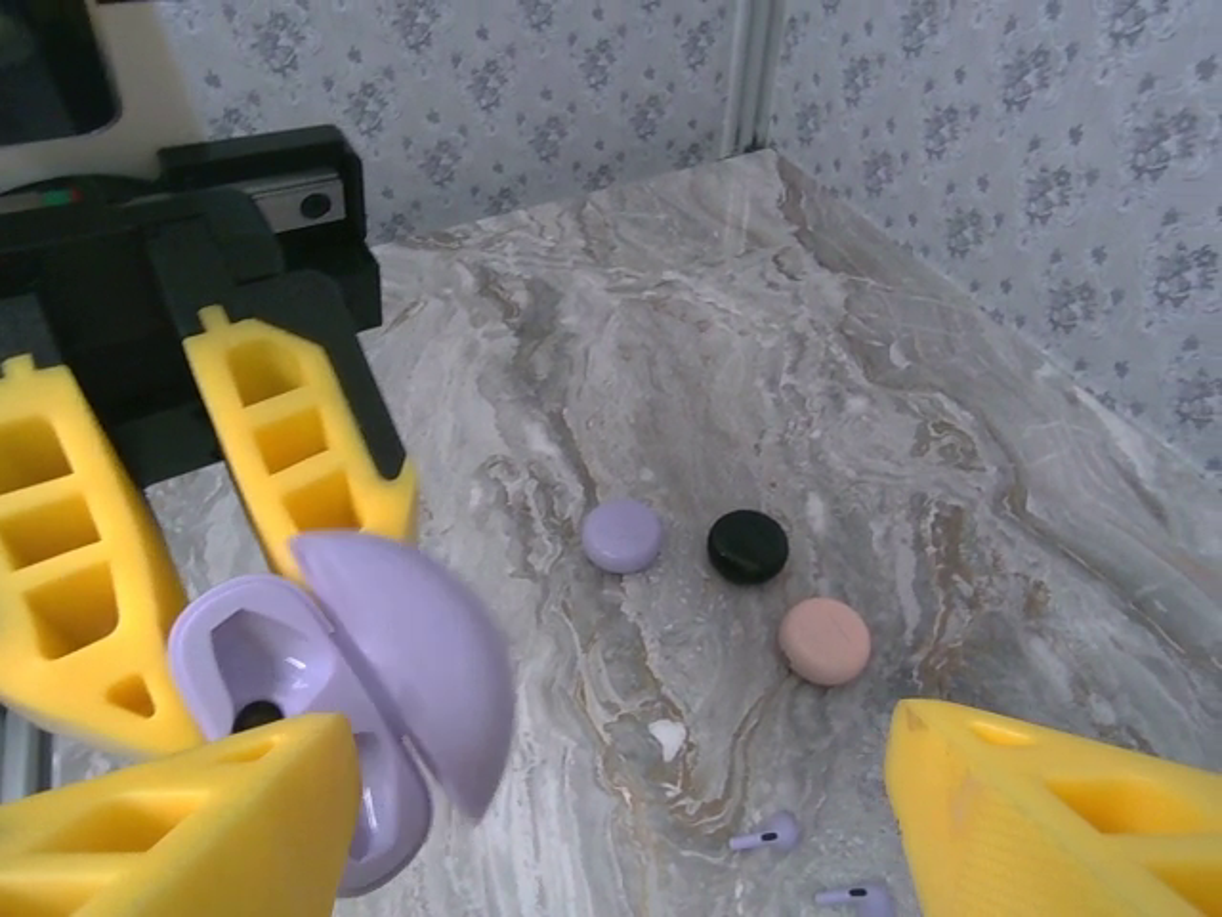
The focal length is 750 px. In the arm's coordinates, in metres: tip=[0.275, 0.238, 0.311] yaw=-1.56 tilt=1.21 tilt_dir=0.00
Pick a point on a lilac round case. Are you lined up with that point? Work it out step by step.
Lilac round case: at (392, 644)
Going straight down, the gripper lands: below the image
Offset right in the image ≈ -0.029 m
Offset up in the image ≈ 0.007 m
Image right, in the arm's axes = (cos(yaw), sin(yaw)) = (cos(-1.56), sin(-1.56)) = (0.011, -1.000)
Image up, in the arm's axes = (-sin(yaw), cos(yaw)) = (1.000, 0.011)
Move = offset right × image right + offset up × image up = -0.029 × (0.011, -1.000) + 0.007 × (1.000, 0.011) = (0.007, 0.029) m
Target = tip + move = (0.275, 0.238) + (0.007, 0.029) = (0.282, 0.267) m
Length of the move = √(0.007² + 0.029²) = 0.030 m
Lined up (within 0.02 m)? 0.030 ≥ 0.02, so no
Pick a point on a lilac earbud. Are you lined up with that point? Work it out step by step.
Lilac earbud: at (778, 831)
Going straight down, the gripper lands: below the image
Offset right in the image ≈ 0.084 m
Offset up in the image ≈ 0.074 m
Image right, in the arm's axes = (cos(yaw), sin(yaw)) = (cos(-1.56), sin(-1.56)) = (0.011, -1.000)
Image up, in the arm's axes = (-sin(yaw), cos(yaw)) = (1.000, 0.011)
Move = offset right × image right + offset up × image up = 0.084 × (0.011, -1.000) + 0.074 × (1.000, 0.011) = (0.075, -0.083) m
Target = tip + move = (0.275, 0.238) + (0.075, -0.083) = (0.350, 0.155) m
Length of the move = √(0.075² + (-0.083)²) = 0.112 m
Lined up (within 0.02 m)? 0.112 ≥ 0.02, so no
